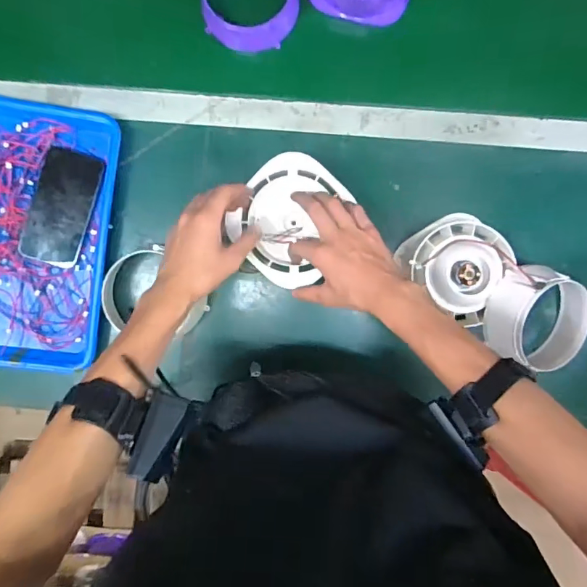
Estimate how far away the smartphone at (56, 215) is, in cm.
60.4
